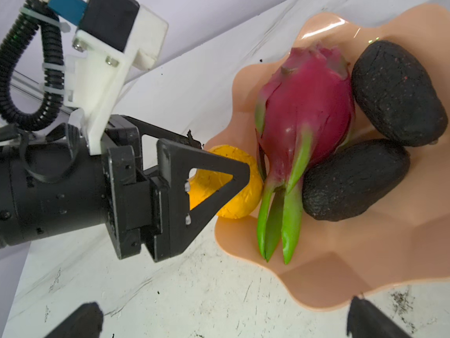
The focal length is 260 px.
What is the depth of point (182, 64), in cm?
52.7
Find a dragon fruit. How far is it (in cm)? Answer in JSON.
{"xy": [305, 102], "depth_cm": 22.2}
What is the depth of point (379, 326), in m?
0.078
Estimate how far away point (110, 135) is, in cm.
16.9
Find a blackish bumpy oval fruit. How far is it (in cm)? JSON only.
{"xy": [396, 98], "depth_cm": 20.3}
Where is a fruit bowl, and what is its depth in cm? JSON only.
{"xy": [425, 234], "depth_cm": 18.9}
